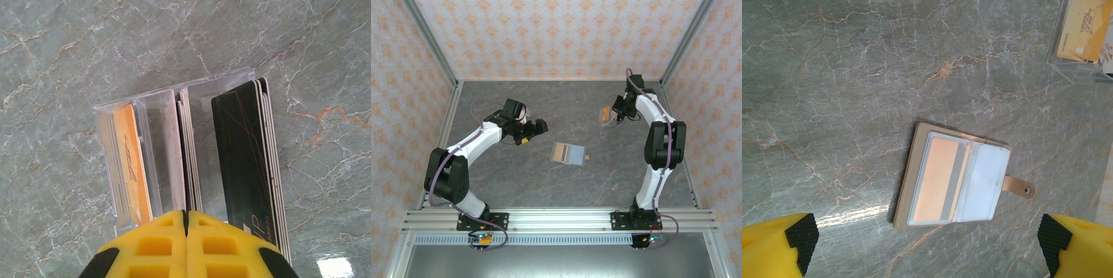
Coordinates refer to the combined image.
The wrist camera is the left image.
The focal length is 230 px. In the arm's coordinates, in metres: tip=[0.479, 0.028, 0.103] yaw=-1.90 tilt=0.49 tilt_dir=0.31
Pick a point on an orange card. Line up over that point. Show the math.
Orange card: at (132, 165)
Spot straight below the gripper: (221, 176)
Error right in the picture ≈ -0.056 m
Error up in the picture ≈ 0.012 m
Picture right, in the arm's axes = (cos(yaw), sin(yaw)) = (cos(-1.90), sin(-1.90)) = (-0.323, -0.946)
Picture up, in the arm's axes = (-sin(yaw), cos(yaw)) = (0.946, -0.323)
Move = error right × picture right + error up × picture up = -0.056 × (-0.323, -0.946) + 0.012 × (0.946, -0.323) = (0.029, 0.049) m
New position = tip + move = (0.479, 0.028) + (0.029, 0.049) = (0.508, 0.077) m
Length of the move = √(0.029² + 0.049²) = 0.057 m
Lined up before the move (within 0.02 m)? 0.057 ≥ 0.02, so no
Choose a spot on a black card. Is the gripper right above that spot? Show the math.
Black card: at (243, 156)
Spot straight below the gripper: (221, 176)
Error right in the picture ≈ 0.020 m
Error up in the picture ≈ 0.024 m
Picture right, in the arm's axes = (cos(yaw), sin(yaw)) = (cos(-1.90), sin(-1.90)) = (-0.323, -0.946)
Picture up, in the arm's axes = (-sin(yaw), cos(yaw)) = (0.946, -0.323)
Move = error right × picture right + error up × picture up = 0.020 × (-0.323, -0.946) + 0.024 × (0.946, -0.323) = (0.016, -0.027) m
New position = tip + move = (0.479, 0.028) + (0.016, -0.027) = (0.495, 0.001) m
Length of the move = √(0.016² + (-0.027)²) = 0.031 m
Lined up (within 0.02 m)? 0.031 ≥ 0.02, so no
